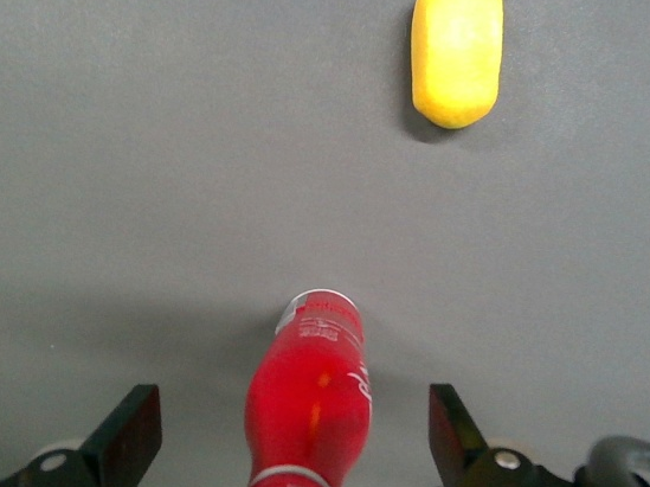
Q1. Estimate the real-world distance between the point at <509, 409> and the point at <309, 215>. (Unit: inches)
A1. 7.1 in

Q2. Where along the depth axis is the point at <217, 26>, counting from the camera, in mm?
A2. 270 mm

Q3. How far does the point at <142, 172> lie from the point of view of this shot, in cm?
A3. 28.3 cm

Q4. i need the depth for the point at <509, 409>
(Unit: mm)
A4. 298 mm

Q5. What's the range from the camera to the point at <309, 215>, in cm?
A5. 28.4 cm

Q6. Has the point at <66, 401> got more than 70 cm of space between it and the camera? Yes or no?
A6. no

